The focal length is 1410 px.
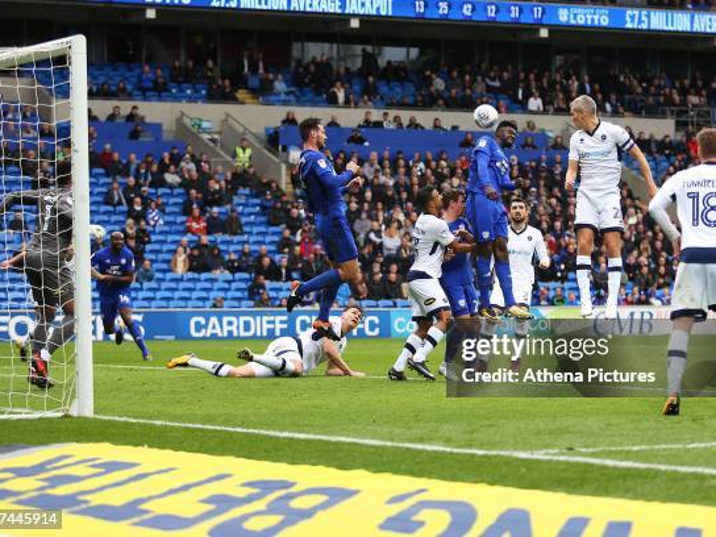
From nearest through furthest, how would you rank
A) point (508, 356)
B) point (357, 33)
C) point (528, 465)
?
1. point (528, 465)
2. point (508, 356)
3. point (357, 33)

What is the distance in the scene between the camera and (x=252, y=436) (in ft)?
30.7

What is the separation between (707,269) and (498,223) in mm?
5356

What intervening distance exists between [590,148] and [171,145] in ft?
76.4

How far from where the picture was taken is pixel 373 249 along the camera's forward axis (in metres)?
33.5

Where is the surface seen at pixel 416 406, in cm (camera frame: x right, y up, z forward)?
(48, -113, 1155)

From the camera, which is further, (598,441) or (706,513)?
(598,441)

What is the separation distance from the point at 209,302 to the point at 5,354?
9.96 meters

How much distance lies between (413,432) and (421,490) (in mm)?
2649

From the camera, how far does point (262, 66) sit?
43.6 m

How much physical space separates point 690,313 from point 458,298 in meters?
5.15

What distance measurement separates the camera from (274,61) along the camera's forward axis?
44720 mm

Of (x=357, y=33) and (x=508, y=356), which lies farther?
(x=357, y=33)

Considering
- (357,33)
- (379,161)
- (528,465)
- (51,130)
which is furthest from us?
(357,33)

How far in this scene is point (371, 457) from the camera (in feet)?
26.8

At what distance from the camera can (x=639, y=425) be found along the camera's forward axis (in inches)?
377

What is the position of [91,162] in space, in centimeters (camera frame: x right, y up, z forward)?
(-646, 257, 3417)

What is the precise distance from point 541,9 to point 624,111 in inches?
211

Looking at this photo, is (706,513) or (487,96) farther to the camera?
(487,96)

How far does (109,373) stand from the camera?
17.1 meters

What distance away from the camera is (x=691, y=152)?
44.0 meters

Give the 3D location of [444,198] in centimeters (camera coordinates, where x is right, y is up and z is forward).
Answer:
(94, 77, 1532)

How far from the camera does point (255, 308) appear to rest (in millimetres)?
30636
